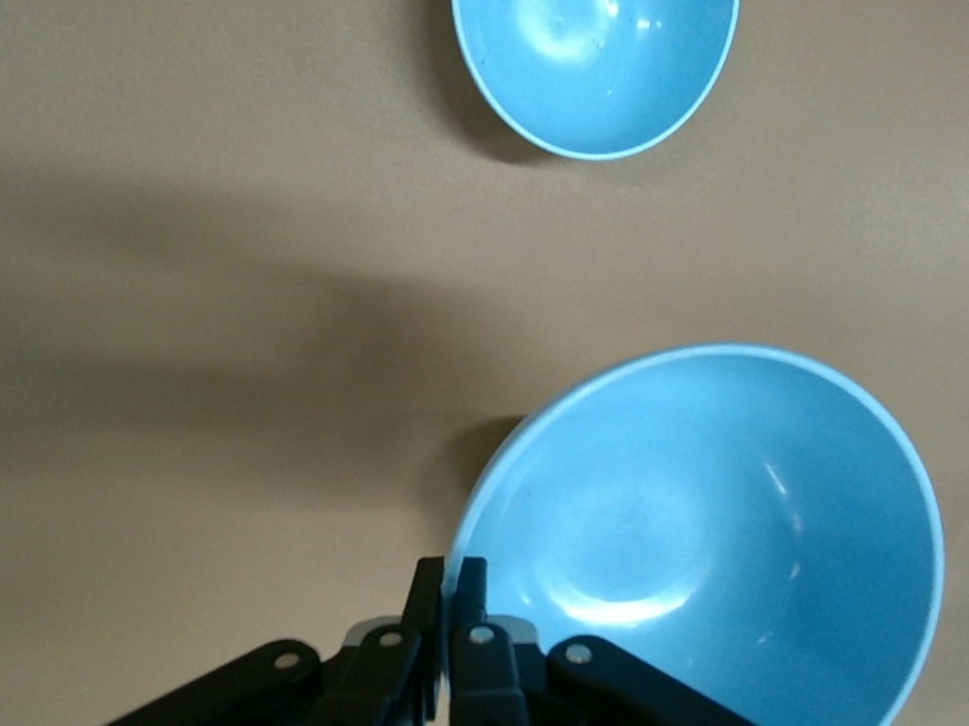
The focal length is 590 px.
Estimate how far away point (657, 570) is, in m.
0.183
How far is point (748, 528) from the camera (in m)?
0.178
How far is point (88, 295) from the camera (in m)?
0.290
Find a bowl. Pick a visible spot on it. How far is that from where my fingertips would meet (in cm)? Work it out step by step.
Where the fingertips would meet: pixel (452, 591), depth ≈ 16.4 cm
Bowl: pixel (718, 510), depth ≈ 17.8 cm
Forward = object depth - fingertip depth = 17.8 - 16.4 = 1.4 cm
Right of the fingertips ≈ 8.0 cm
Down from the fingertips ≈ -1.9 cm
Distance = sqrt(forward^2 + right^2 + down^2) = sqrt(1.4^2 + 8.0^2 + (-1.9)^2) = 8.3 cm
